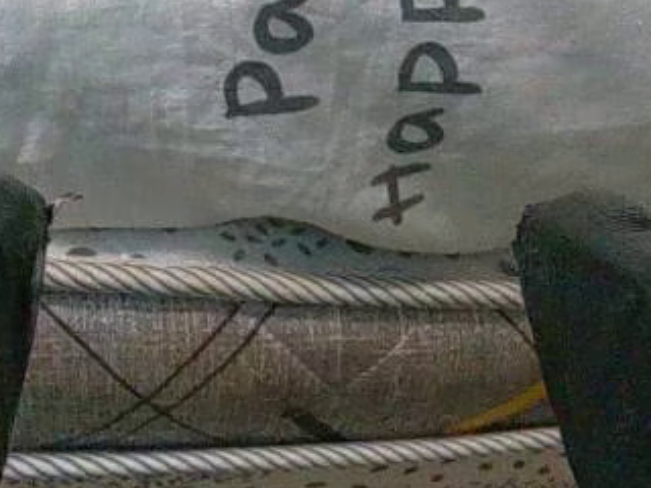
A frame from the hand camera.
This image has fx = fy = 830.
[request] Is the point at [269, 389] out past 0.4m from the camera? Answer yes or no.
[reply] no
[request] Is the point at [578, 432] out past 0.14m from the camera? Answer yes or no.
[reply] no
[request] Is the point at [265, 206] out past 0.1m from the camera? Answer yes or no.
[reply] yes
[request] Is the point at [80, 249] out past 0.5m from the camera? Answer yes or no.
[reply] no
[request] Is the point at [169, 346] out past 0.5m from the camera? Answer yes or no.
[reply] no
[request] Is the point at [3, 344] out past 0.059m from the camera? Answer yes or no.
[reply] yes
